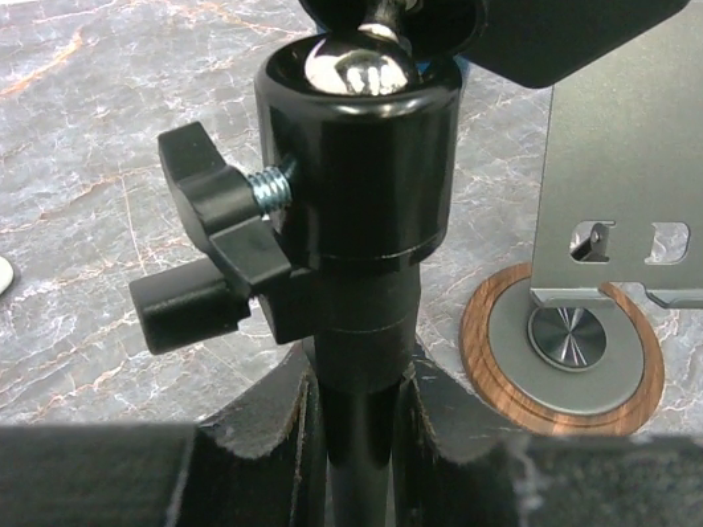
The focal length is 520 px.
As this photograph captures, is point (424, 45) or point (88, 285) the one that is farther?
point (88, 285)

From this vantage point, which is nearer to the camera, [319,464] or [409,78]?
[409,78]

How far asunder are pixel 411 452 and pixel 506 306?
171mm

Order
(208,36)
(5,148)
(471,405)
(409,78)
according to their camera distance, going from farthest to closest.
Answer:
(208,36) > (5,148) > (471,405) > (409,78)

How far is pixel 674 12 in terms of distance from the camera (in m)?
0.070

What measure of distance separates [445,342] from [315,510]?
0.160 metres

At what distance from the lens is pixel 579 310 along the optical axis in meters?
0.231

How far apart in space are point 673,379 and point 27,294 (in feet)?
1.011

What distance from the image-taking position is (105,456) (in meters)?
0.034

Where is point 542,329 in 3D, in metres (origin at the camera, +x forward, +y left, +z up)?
(0.232, -0.086, -0.030)

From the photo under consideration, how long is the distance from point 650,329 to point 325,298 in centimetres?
21.8

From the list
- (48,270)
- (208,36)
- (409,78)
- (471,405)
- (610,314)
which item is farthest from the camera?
(208,36)

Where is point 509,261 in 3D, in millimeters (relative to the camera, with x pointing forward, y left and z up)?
(268, -82, 1)

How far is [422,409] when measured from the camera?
8.4cm

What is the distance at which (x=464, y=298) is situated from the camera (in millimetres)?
256

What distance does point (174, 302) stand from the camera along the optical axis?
75 mm

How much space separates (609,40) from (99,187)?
0.282 meters

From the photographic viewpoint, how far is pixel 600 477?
0.105 feet

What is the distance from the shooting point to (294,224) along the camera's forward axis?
0.243ft

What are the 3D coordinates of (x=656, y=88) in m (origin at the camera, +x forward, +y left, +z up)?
(0.161, -0.097, 0.056)

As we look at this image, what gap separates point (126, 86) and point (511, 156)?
0.254 meters

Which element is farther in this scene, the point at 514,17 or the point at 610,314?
the point at 610,314

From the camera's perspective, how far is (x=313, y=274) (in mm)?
77
